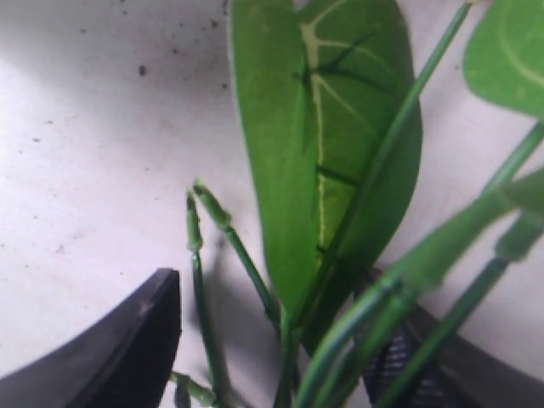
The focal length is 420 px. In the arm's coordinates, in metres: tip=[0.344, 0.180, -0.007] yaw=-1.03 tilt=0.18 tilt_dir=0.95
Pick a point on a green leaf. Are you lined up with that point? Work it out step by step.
Green leaf: pixel (267, 47)
Spot straight below the gripper: (271, 280)
Gap right in the picture ≈ -0.002 m
Gap up in the picture ≈ 0.067 m
Picture right, in the arm's axes = (cos(yaw), sin(yaw)) = (cos(-1.03), sin(-1.03)) = (0.515, -0.857)
Picture up, in the arm's axes = (-sin(yaw), cos(yaw)) = (0.857, 0.515)
Move = gap right · picture right + gap up · picture up = -0.002 · (0.515, -0.857) + 0.067 · (0.857, 0.515) = (0.056, 0.036) m
Goal = tip + move = (0.344, 0.180) + (0.056, 0.036) = (0.400, 0.216) m
Distance to move = √(0.056² + 0.036²) = 0.067 m
Lined up (within 0.02 m)? 0.067 ≥ 0.02, so no
